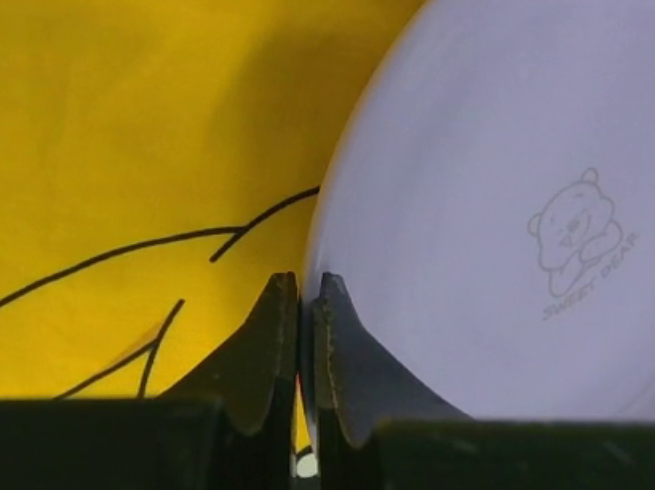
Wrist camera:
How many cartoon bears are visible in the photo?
There is one cartoon bear visible.
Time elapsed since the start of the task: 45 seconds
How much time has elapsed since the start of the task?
45 seconds
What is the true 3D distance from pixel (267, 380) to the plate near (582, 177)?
131mm
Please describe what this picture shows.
A dark gripper is positioned at the edge of a pale plate decorated with a cartoon bear, which rests on a yellow surface with black lines.
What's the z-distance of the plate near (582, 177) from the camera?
181mm
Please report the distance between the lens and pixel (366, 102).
139mm
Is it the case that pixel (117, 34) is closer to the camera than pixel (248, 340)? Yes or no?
No
